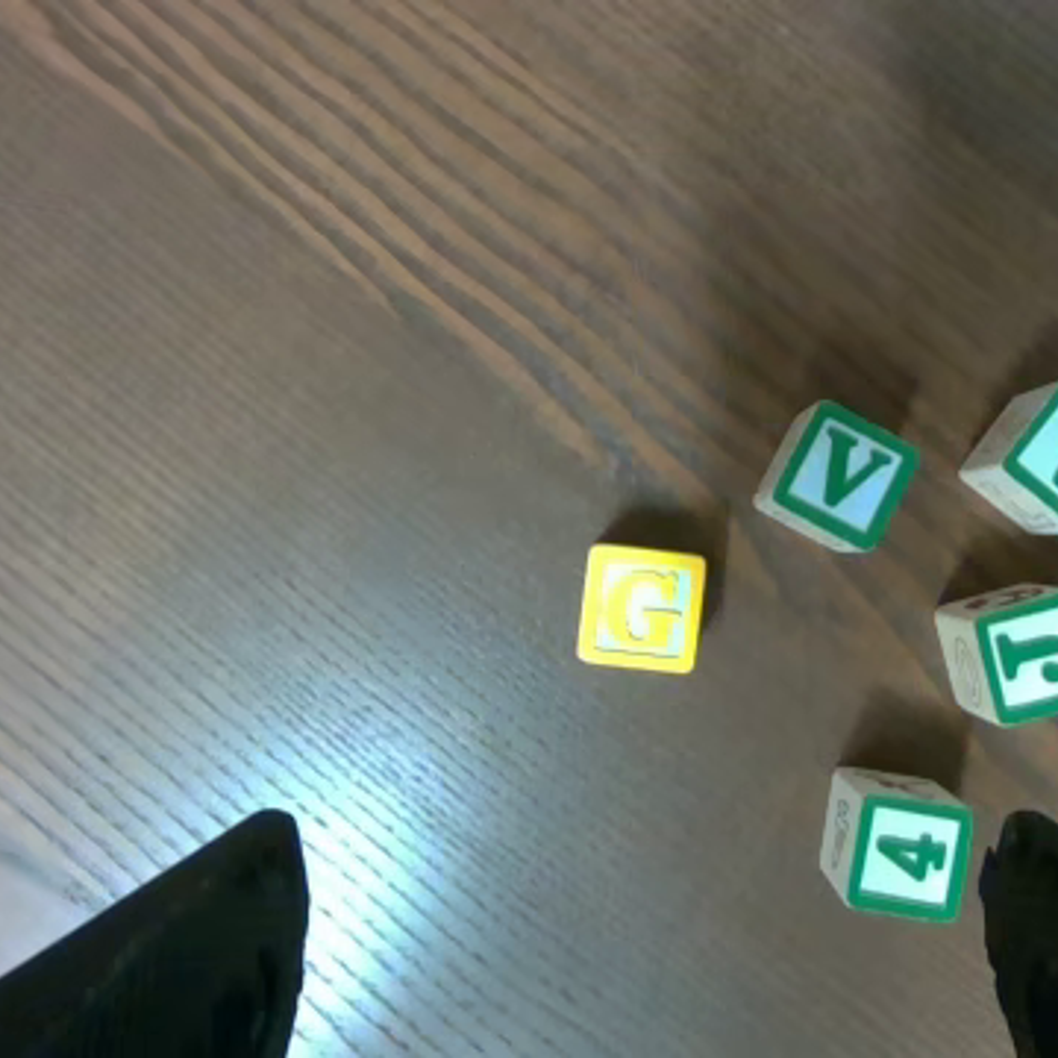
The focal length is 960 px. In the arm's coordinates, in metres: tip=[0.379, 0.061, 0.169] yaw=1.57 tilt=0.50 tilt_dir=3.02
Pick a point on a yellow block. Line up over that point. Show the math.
Yellow block: at (642, 606)
Where the gripper would land: (593, 671)
Error right in the image: about 0.012 m
Error up in the image: about 0.020 m
Image right, in the arm's axes = (cos(yaw), sin(yaw)) = (cos(1.57), sin(1.57)) = (0.001, 1.000)
Image up, in the arm's axes = (-sin(yaw), cos(yaw)) = (-1.000, 0.001)
Move = error right * image right + error up * image up = 0.012 * (0.001, 1.000) + 0.020 * (-1.000, 0.001) = (-0.020, 0.012) m
New position = tip + move = (0.379, 0.061) + (-0.020, 0.012) = (0.359, 0.073) m
Length of the move = sqrt((-0.020)^2 + 0.012^2) = 0.023 m
Lined up already (within 0.02 m)? 0.023 >= 0.02, so no
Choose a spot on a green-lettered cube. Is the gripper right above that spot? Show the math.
Green-lettered cube: at (1015, 630)
Where the gripper would land: (593, 671)
Error right in the image: about 0.109 m
Error up in the image: about 0.015 m
Image right, in the arm's axes = (cos(yaw), sin(yaw)) = (cos(1.57), sin(1.57)) = (0.001, 1.000)
Image up, in the arm's axes = (-sin(yaw), cos(yaw)) = (-1.000, 0.001)
Move = error right * image right + error up * image up = 0.109 * (0.001, 1.000) + 0.015 * (-1.000, 0.001) = (-0.015, 0.109) m
New position = tip + move = (0.379, 0.061) + (-0.015, 0.109) = (0.364, 0.170) m
Length of the move = sqrt((-0.015)^2 + 0.109^2) = 0.110 m
Lined up (within 0.02 m)? 0.110 >= 0.02, so no
